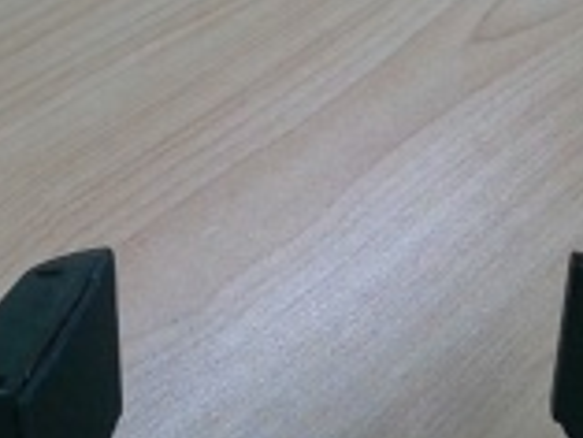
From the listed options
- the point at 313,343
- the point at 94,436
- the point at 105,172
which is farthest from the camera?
the point at 105,172

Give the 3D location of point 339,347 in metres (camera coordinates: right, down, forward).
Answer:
(0.008, 0.023, 0.142)

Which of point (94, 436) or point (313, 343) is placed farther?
point (313, 343)

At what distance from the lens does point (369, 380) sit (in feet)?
0.451

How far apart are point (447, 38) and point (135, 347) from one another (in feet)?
0.354

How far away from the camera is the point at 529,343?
143 mm

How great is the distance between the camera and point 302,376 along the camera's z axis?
13.8cm

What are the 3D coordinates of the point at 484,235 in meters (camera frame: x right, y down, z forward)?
(0.037, 0.003, 0.159)

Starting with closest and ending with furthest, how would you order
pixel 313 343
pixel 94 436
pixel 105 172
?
pixel 94 436
pixel 313 343
pixel 105 172

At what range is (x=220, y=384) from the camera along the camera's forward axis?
0.448 feet

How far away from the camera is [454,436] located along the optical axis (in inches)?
5.17

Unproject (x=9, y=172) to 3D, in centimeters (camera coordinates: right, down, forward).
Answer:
(-5.9, -1.0, 16.8)

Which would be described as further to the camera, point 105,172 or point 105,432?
point 105,172

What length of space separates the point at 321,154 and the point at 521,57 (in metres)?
0.057

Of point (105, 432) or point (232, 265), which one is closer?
point (105, 432)

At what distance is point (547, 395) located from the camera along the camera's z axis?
5.37 inches

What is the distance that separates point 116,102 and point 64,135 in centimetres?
1.5

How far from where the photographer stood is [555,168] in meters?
0.170

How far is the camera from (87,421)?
0.087 meters

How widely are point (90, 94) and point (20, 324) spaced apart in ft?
0.369

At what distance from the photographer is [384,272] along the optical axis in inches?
6.00

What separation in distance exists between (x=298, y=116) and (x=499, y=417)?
7.9 centimetres
